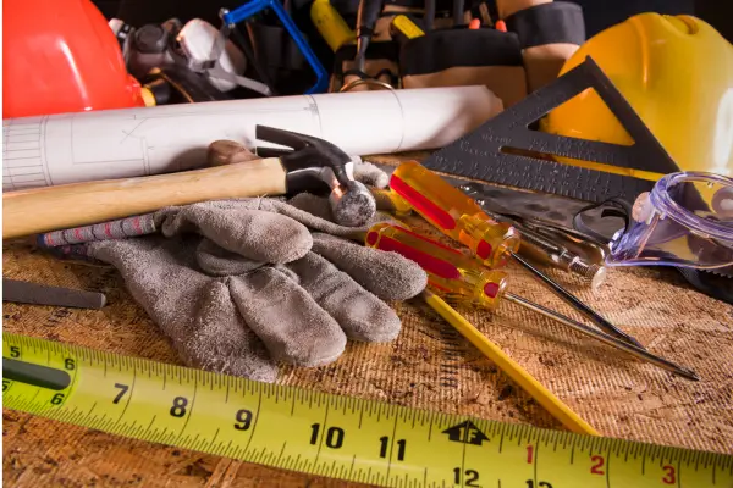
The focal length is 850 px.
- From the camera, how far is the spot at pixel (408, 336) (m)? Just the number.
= 0.431
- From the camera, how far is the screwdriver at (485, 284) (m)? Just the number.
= 0.438
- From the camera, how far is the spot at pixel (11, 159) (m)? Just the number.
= 0.538
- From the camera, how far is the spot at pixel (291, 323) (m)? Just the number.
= 0.416
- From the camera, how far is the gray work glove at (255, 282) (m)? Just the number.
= 0.447
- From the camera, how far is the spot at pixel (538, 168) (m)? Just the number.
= 0.583
